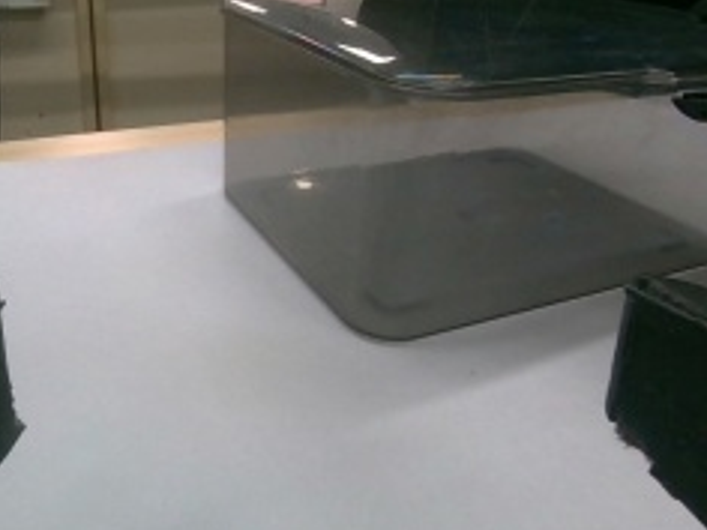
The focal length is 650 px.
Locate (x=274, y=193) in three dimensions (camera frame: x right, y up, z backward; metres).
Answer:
(-0.036, 0.032, -0.289)

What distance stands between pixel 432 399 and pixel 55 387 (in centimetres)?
12.6

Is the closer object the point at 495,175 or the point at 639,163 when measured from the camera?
the point at 495,175

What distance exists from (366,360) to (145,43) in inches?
54.98

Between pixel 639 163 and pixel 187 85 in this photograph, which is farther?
pixel 187 85

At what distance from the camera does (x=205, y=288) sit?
264 millimetres

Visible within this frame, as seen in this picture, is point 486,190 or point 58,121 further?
point 58,121

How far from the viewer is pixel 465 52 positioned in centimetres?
22.2

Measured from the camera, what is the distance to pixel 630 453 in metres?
0.22

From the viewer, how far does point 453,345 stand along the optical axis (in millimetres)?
254

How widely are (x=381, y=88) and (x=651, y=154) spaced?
0.12 m

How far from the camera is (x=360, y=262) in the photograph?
23.9 cm

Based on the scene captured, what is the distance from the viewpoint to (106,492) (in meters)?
0.17

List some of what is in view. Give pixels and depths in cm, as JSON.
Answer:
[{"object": "box", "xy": [489, 184], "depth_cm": 22.8}]

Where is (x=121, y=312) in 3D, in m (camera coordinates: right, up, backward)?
(-0.090, -0.019, -0.241)

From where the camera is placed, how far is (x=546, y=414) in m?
0.23

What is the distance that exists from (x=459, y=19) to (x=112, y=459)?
0.22 metres

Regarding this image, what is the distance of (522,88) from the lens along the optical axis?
8.42 inches
